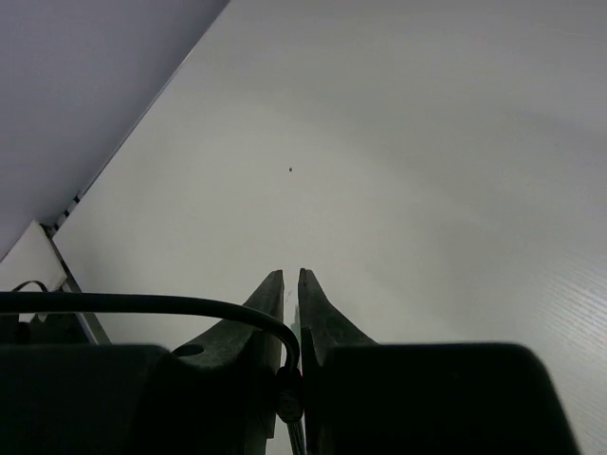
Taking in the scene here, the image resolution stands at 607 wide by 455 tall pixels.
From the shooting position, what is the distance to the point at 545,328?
0.254m

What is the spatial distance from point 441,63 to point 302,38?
206 millimetres

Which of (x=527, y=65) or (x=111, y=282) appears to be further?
(x=111, y=282)

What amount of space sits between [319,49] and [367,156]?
187 millimetres

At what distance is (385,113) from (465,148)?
0.094 metres

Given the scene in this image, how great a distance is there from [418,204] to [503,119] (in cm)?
10.3

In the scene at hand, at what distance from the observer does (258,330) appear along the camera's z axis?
89mm

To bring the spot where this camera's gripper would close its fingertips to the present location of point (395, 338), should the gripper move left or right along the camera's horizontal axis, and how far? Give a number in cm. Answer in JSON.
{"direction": "right", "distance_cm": 7.8}

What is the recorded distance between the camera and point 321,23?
489 mm

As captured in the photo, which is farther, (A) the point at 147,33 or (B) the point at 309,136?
(A) the point at 147,33

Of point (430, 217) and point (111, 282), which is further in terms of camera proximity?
point (111, 282)

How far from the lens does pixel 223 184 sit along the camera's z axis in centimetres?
46.1

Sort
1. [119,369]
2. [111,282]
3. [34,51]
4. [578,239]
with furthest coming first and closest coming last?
[34,51] > [111,282] > [578,239] > [119,369]

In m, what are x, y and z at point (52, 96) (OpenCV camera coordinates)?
(-0.398, -0.211, 0.583)

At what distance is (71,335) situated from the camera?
462mm

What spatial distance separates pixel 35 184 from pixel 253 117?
1.384ft

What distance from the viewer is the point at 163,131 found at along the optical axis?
0.567m

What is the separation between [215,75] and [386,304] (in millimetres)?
432

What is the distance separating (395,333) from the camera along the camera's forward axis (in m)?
0.301

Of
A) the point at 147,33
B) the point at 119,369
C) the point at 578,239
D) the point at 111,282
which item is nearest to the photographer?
the point at 119,369

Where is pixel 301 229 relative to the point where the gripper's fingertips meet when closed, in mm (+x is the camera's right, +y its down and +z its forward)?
(1, -20, 232)

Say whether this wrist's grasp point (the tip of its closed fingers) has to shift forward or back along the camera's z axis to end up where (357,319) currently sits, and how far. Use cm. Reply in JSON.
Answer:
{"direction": "forward", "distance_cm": 17.0}

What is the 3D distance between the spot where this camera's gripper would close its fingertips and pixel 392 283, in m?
0.187

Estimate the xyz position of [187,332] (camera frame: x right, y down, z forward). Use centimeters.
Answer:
(-12.7, 10.9, 40.1)

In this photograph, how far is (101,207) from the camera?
1.868 feet

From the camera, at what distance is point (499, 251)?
0.286 meters

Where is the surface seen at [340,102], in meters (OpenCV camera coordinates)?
(0.040, -0.143, 0.419)
